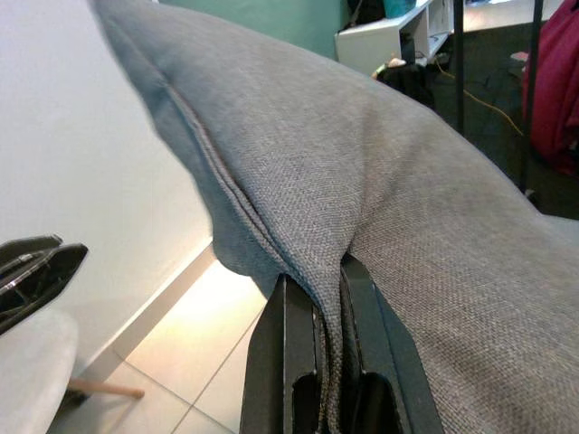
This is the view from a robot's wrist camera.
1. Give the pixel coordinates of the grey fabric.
(407, 208)
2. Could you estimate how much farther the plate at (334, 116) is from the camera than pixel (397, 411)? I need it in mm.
Not in the image.
